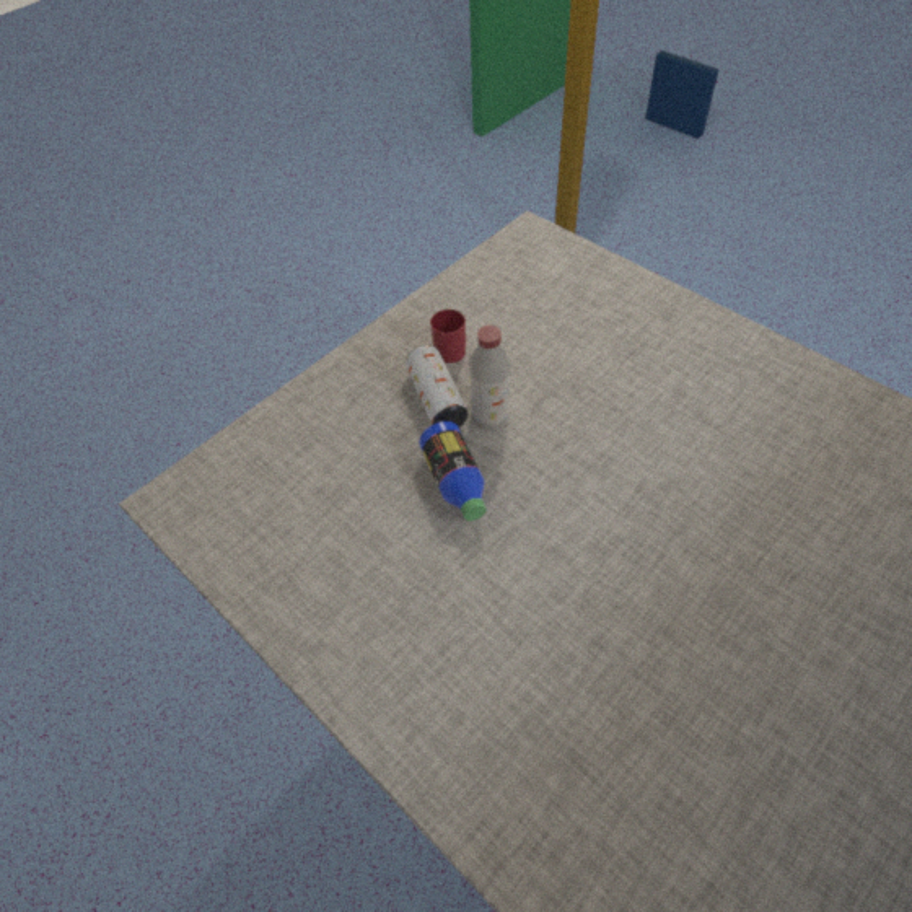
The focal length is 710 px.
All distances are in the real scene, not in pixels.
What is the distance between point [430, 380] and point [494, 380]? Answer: about 0.12m
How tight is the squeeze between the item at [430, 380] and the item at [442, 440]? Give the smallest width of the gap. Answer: about 0.02m
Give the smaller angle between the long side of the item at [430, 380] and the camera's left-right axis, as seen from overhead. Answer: about 70 degrees
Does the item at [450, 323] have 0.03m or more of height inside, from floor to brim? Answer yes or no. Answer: yes
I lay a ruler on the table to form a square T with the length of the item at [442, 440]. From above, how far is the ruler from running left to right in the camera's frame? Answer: about 17 degrees
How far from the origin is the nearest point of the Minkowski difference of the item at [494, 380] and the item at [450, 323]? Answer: about 0.09m
